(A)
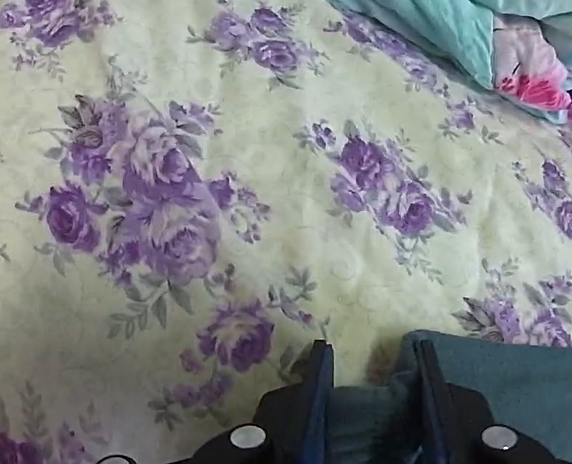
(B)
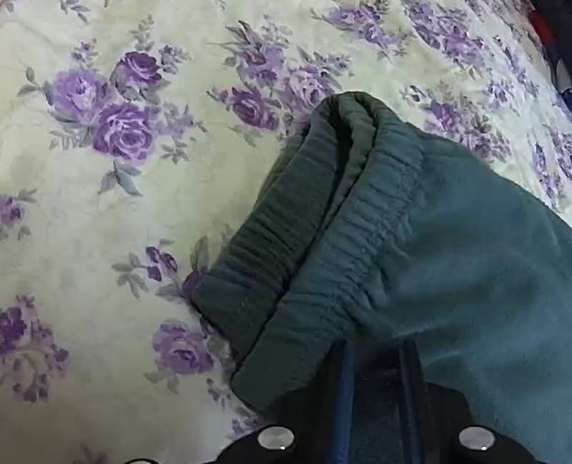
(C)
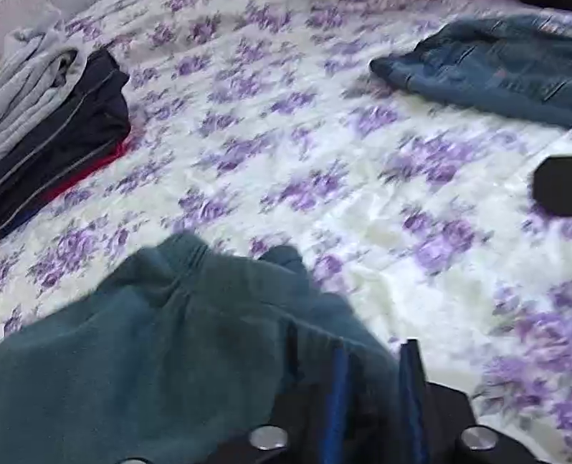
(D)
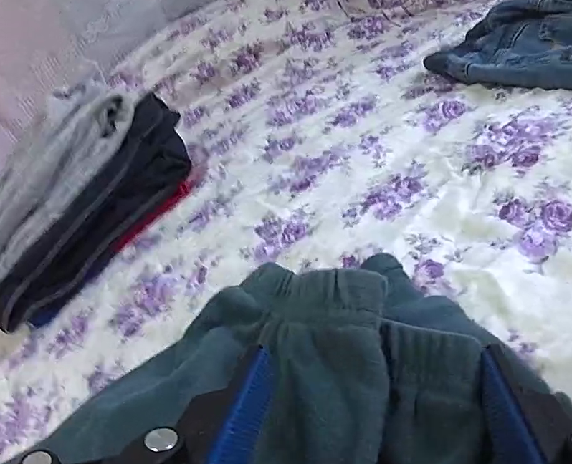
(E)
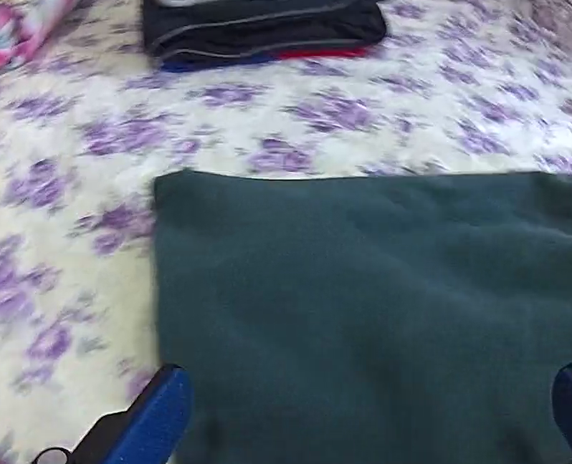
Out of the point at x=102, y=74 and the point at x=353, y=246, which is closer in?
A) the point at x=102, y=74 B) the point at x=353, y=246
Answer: B)
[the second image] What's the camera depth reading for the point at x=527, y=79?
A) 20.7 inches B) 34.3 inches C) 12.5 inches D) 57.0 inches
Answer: C)
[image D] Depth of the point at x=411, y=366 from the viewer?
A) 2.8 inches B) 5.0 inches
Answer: B)
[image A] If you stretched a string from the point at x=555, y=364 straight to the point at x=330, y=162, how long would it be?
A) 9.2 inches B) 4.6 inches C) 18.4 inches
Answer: B)
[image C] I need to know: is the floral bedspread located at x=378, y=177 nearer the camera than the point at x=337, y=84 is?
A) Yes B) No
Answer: A)
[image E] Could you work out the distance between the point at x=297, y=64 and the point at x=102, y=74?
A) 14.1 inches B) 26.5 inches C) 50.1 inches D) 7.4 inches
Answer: D)
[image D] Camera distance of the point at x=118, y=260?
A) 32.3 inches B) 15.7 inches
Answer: B)
